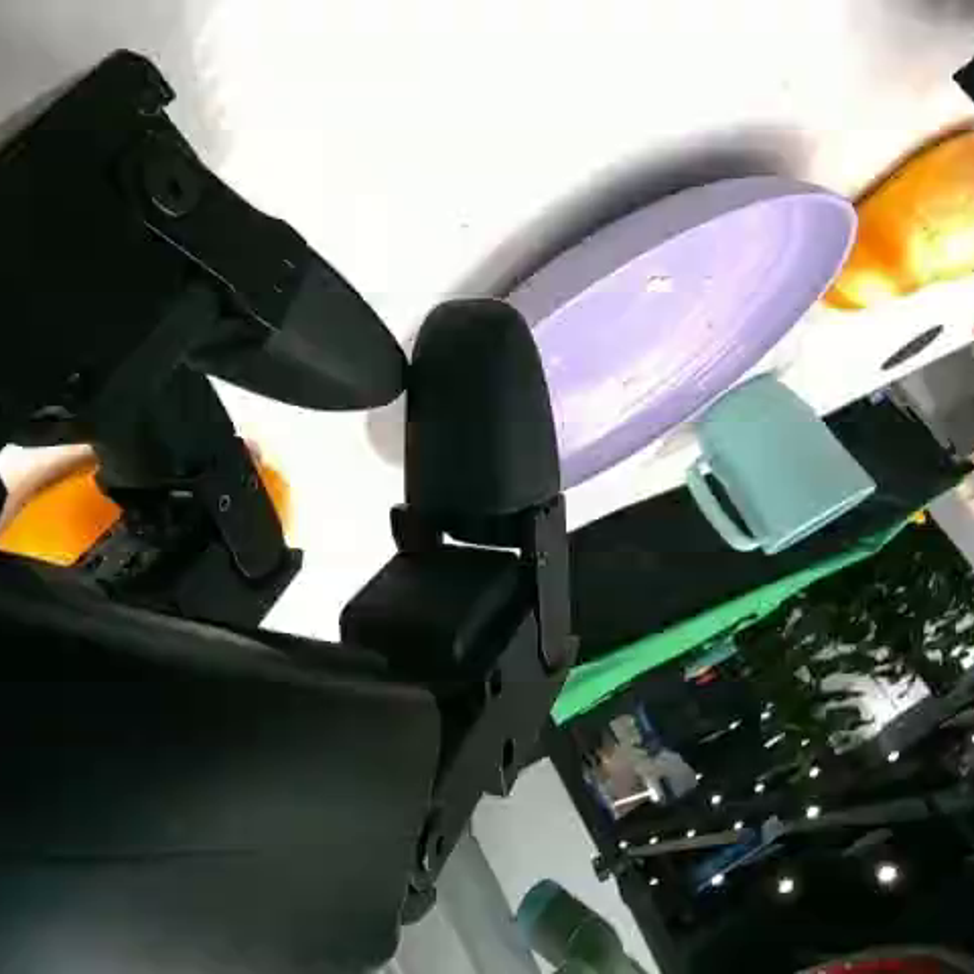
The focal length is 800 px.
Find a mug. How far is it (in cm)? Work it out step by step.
Position in the image: (784, 467)
Opposite edges: (708, 518), (822, 423)
Apparent span = √((822 - 708)² + (518 - 423)²) = 148 px
Real span ≈ 9.1 cm
Distance = focal length · real span / apparent span = 800 · 9.1 / 148 = 49.2 cm
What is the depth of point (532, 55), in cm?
17.6
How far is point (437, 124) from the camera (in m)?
0.18
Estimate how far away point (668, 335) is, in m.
0.35
